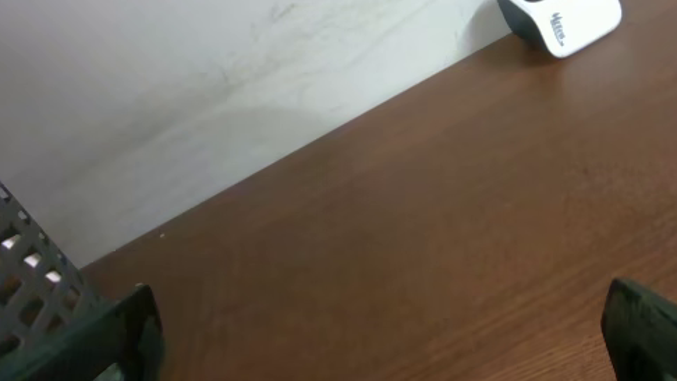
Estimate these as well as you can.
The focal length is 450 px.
* **Euclidean distance to the grey basket at (13, 289) from fingertips:** 34.8 centimeters.
